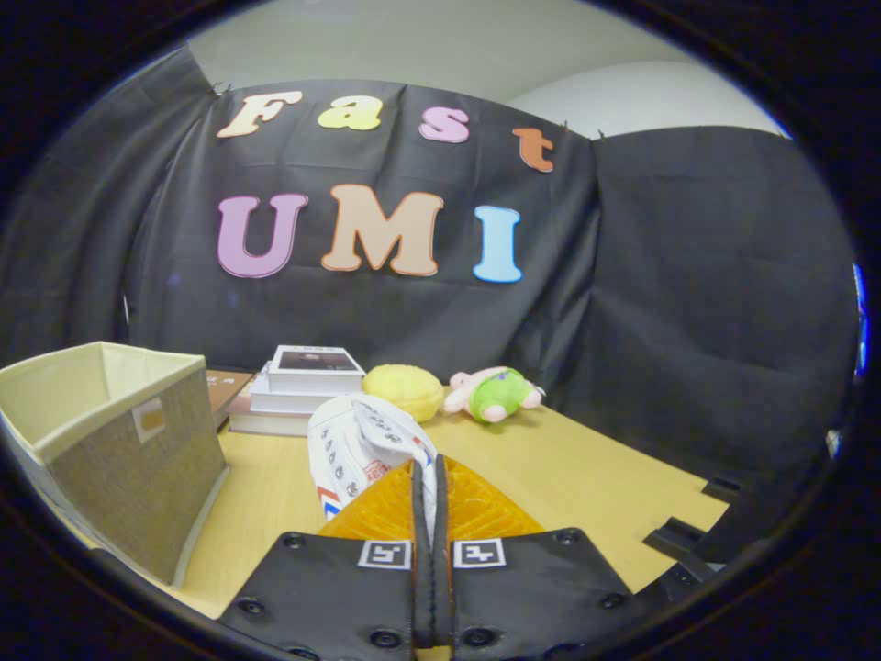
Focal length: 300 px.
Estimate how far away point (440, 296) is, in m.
0.887
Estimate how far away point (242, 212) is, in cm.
67.3
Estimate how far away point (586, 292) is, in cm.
97.3
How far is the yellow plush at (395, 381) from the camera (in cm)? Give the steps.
Actual size ≈ 14.7 cm
Edges: (372, 368), (439, 406)
Size in the image = sqrt((439 - 372)^2 + (406 - 368)^2) = 77 px
Distance from the camera = focal length * actual size / size in the image = 300 * 14.7 / 77 = 57.3 cm
